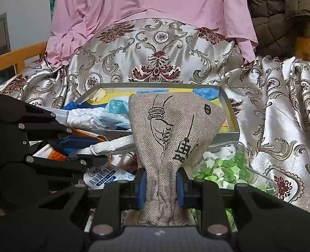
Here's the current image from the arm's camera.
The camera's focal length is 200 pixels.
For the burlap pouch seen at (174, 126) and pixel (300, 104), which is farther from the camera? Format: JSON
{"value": "pixel (300, 104)"}
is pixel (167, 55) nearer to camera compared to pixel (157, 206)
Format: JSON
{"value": false}
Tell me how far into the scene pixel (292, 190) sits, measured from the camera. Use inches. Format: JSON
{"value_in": 7.6}
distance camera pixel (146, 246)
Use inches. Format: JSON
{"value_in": 1.9}
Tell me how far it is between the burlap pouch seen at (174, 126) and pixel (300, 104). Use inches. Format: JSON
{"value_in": 13.9}
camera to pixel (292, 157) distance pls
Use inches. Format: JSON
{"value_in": 9.8}
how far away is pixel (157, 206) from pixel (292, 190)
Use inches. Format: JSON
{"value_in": 7.3}
